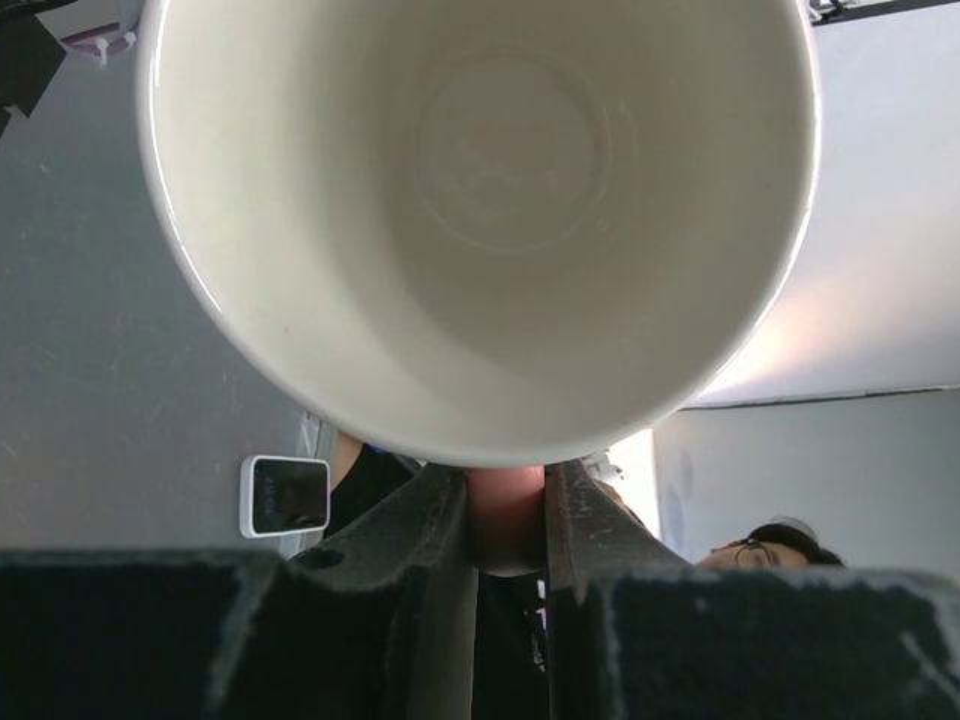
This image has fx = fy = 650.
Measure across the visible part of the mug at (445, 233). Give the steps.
Real size: about 8.0 cm
Edge pixels: (167, 233), (803, 233)
Apparent size = 803 - 167 = 636 px
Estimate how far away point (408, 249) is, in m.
0.114
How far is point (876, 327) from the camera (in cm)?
203.0
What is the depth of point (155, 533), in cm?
48.7
